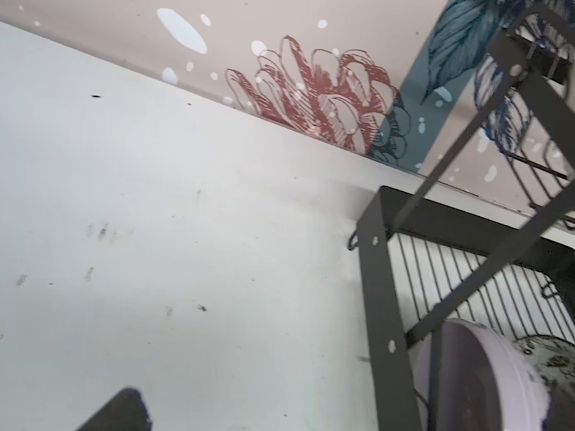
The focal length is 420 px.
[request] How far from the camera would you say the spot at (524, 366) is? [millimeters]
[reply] 257 millimeters
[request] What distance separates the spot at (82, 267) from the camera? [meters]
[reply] 0.340 meters
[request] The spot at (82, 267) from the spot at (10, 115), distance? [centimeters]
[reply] 16.5 centimeters
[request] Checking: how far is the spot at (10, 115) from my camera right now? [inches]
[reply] 15.9 inches
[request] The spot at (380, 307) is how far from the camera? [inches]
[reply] 13.6 inches
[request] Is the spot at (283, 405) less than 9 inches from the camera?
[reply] nope
